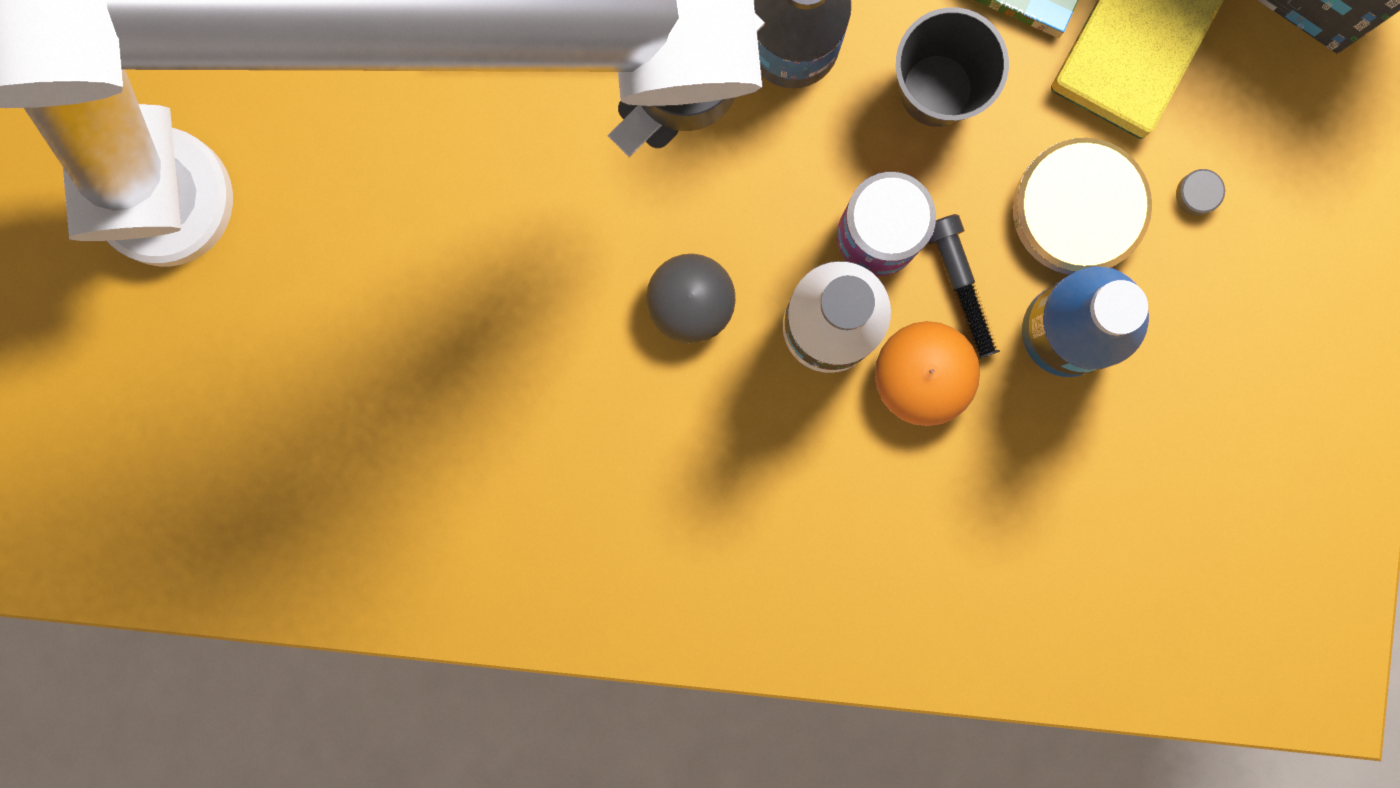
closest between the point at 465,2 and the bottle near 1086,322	point at 465,2
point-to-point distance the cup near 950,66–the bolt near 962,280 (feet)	0.5
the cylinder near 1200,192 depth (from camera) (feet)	6.0
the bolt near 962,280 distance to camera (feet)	6.0
